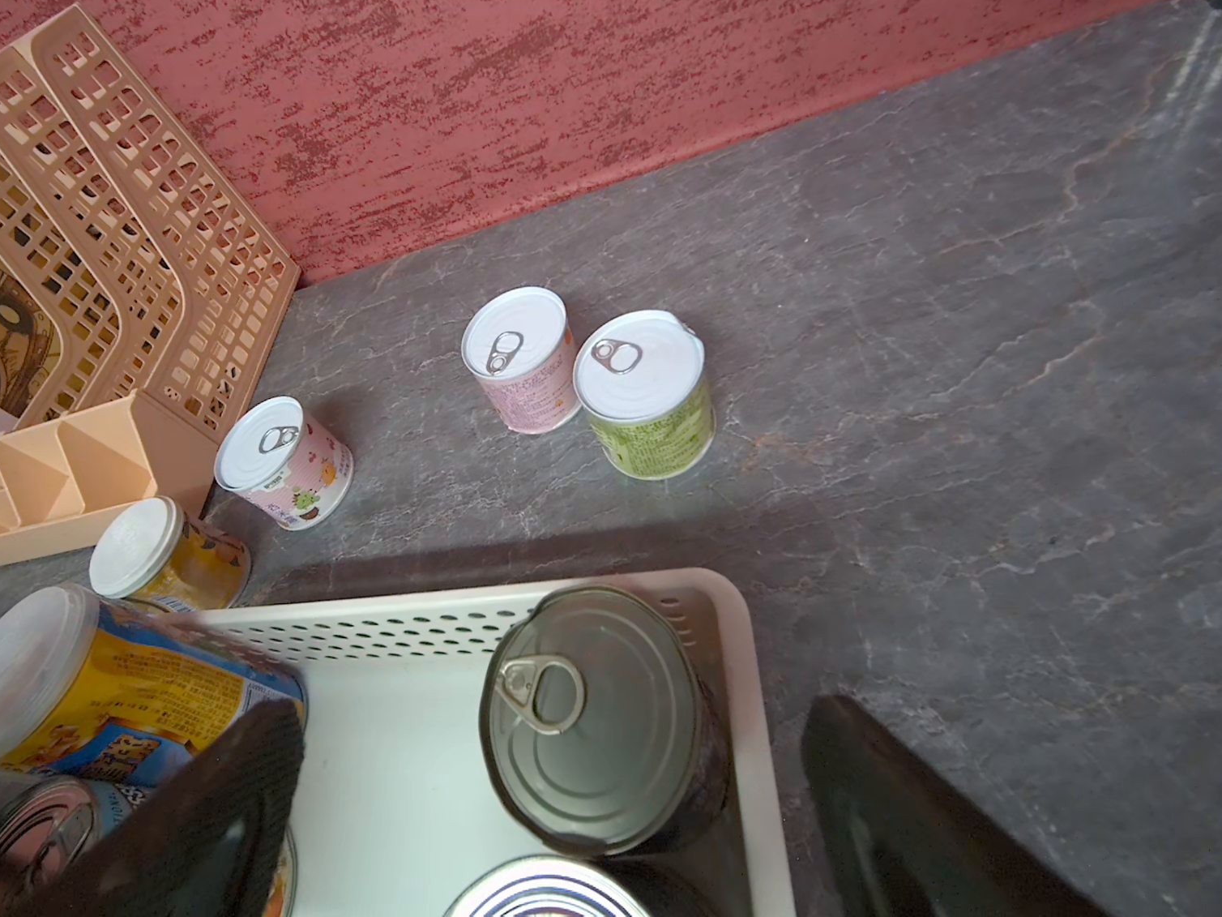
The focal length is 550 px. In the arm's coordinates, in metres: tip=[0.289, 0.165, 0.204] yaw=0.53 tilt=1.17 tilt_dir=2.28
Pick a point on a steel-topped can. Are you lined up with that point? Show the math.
Steel-topped can: pixel (598, 726)
Where the gripper would land if lowered straight down: (658, 795)
Offset right in the picture ≈ -0.017 m
Offset up in the picture ≈ 0.018 m
Picture right, in the arm's axes = (cos(yaw), sin(yaw)) = (cos(0.53), sin(0.53)) = (0.863, 0.506)
Picture up, in the arm's axes = (-sin(yaw), cos(yaw)) = (-0.506, 0.863)
Move = offset right · picture right + offset up · picture up = -0.017 · (0.863, 0.506) + 0.018 · (-0.506, 0.863) = (-0.024, 0.007) m
Goal = tip + move = (0.289, 0.165) + (-0.024, 0.007) = (0.265, 0.172) m
Distance to move = √((-0.024)² + 0.007²) = 0.025 m
Lined up (within 0.02 m)? 0.025 ≥ 0.02, so no
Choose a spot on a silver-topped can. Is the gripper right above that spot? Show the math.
Silver-topped can: pixel (642, 384)
Where the gripper would land if lowered straight down: (658, 795)
Offset right in the picture ≈ 0.003 m
Offset up in the picture ≈ 0.186 m
Picture right, in the arm's axes = (cos(yaw), sin(yaw)) = (cos(0.53), sin(0.53)) = (0.863, 0.506)
Picture up, in the arm's axes = (-sin(yaw), cos(yaw)) = (-0.506, 0.863)
Move = offset right · picture right + offset up · picture up = 0.003 · (0.863, 0.506) + 0.186 · (-0.506, 0.863) = (-0.092, 0.162) m
Goal = tip + move = (0.289, 0.165) + (-0.092, 0.162) = (0.197, 0.327) m
Distance to move = √((-0.092)² + 0.162²) = 0.186 m
Lined up (within 0.02 m)? 0.186 ≥ 0.02, so no
